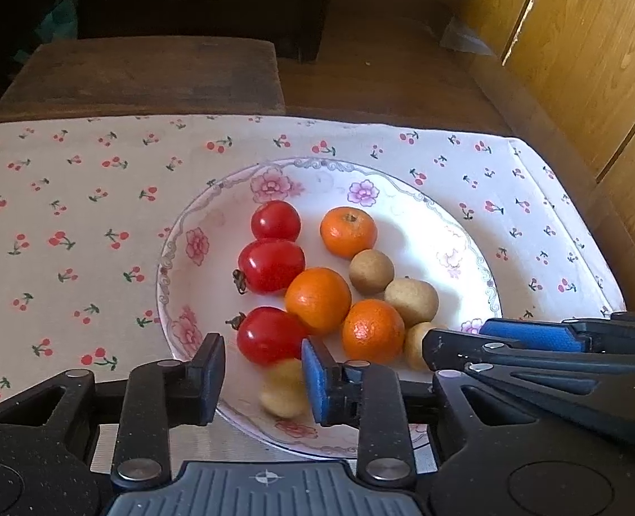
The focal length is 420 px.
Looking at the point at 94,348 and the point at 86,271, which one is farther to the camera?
the point at 86,271

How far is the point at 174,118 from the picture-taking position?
314 mm

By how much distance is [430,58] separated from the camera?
3.541 ft

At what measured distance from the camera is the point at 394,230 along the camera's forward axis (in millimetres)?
269

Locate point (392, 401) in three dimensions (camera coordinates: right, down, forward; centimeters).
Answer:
(1.7, 3.1, 8.7)

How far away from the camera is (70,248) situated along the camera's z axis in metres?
0.226

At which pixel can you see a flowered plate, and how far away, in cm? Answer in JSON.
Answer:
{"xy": [177, 261], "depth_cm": 20.5}

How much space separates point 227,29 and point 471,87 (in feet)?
2.160

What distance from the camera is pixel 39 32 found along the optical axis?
0.537 metres

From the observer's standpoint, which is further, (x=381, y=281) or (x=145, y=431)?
(x=381, y=281)

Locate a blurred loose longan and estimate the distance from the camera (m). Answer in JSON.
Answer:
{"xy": [284, 394], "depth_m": 0.180}

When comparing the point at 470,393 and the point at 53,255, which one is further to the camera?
the point at 53,255

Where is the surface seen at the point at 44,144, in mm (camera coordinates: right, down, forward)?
(-212, -89, 272)

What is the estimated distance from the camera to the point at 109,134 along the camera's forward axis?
0.954ft

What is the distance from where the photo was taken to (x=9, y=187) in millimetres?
241

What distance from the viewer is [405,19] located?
1185mm

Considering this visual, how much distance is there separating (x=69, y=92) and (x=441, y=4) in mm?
1217

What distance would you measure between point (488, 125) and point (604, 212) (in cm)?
37.2

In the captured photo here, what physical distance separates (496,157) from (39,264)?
0.384 m

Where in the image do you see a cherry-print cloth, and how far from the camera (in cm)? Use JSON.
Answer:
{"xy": [13, 233], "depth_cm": 22.0}
